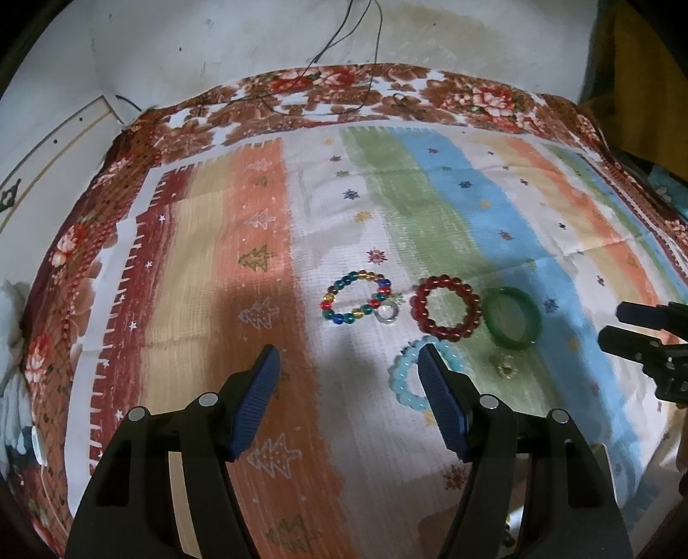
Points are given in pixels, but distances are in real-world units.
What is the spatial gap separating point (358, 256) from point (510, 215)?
250 mm

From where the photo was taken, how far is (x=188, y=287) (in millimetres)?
262

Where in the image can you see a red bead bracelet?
[446,308]

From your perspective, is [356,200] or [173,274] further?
[356,200]

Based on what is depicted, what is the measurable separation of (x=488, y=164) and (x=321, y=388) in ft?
1.603

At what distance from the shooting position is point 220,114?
1.782 ft

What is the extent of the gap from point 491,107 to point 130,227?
3.347ft

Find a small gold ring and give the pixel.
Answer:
(506, 366)

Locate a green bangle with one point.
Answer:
[512,317]

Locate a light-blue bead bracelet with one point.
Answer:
(402, 379)

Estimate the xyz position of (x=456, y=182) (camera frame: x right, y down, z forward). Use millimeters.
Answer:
(176, -165, 382)

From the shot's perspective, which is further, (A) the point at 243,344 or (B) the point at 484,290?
(B) the point at 484,290

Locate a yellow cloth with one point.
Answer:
[645,73]

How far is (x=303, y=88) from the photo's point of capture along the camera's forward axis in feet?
2.058

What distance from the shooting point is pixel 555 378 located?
0.197 meters

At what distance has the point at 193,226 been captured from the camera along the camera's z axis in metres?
0.320

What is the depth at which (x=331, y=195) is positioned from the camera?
35.2 cm

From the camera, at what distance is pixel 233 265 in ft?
0.917

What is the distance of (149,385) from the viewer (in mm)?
192

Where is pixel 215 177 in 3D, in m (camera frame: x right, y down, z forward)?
(-0.231, -0.185, 0.391)

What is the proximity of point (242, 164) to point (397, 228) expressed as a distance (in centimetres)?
30.4

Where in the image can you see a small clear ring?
(387, 312)

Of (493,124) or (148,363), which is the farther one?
(493,124)
